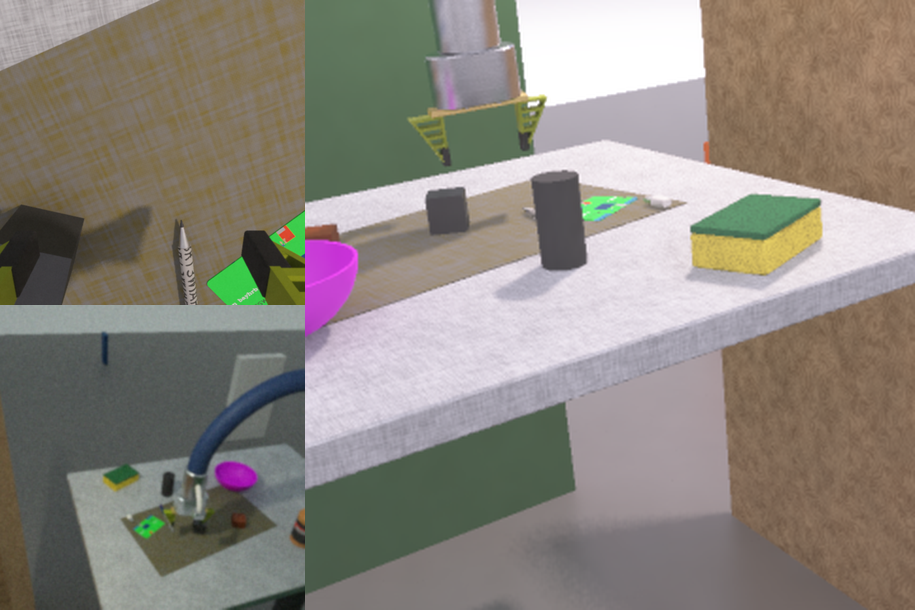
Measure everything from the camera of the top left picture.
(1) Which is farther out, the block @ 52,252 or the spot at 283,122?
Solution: spot at 283,122
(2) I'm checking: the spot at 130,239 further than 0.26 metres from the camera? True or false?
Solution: false
